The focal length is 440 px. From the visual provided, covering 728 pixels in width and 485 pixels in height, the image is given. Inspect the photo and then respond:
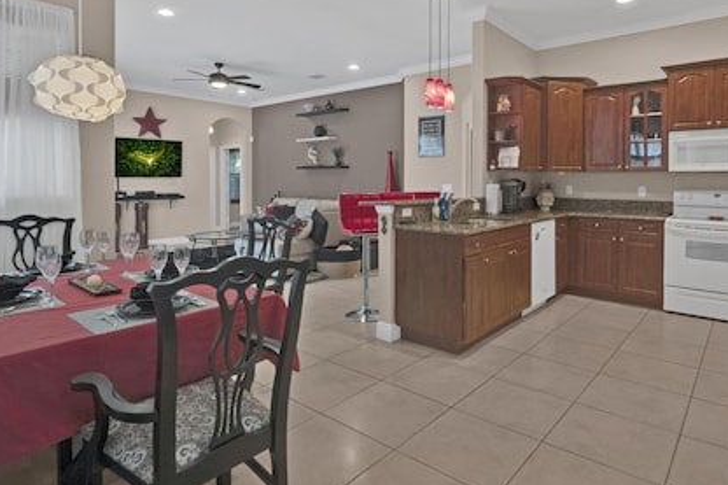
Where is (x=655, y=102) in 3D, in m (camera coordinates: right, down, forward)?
(3.11, -1.50, 4.44)

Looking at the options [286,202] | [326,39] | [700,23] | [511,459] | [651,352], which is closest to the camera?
[511,459]

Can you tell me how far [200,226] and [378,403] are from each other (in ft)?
24.4

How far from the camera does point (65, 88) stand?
2194 millimetres

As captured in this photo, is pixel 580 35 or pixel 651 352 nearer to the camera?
pixel 651 352

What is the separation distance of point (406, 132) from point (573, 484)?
556 cm

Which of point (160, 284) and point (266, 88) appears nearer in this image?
point (160, 284)

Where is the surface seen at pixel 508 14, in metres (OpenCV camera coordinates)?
(1.51, -2.38, 4.32)

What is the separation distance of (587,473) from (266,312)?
1633 mm

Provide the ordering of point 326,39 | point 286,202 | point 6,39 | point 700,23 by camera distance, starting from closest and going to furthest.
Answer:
point 6,39, point 700,23, point 326,39, point 286,202

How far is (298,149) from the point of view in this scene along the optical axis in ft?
28.6

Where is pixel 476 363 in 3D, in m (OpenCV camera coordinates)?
(0.84, 0.86, 3.33)

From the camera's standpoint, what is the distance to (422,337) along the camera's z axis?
144 inches

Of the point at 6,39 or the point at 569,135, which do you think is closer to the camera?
the point at 6,39

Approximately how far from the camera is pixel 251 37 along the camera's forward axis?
5.33m

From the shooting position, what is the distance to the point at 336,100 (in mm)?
7954

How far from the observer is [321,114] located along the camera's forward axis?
8174 mm

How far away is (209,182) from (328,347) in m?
6.68

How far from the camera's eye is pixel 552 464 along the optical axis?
2191 millimetres

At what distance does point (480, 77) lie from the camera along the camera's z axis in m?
4.29

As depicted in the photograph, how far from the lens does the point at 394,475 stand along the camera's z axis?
85.0 inches

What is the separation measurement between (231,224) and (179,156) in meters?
1.81

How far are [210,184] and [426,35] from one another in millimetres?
6005
